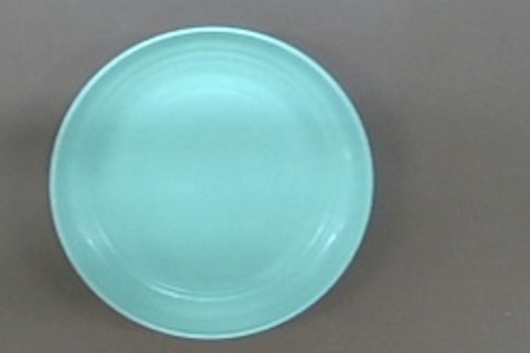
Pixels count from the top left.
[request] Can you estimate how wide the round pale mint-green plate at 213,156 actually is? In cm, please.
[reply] 20 centimeters
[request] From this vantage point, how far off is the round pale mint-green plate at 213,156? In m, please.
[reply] 0.52 meters
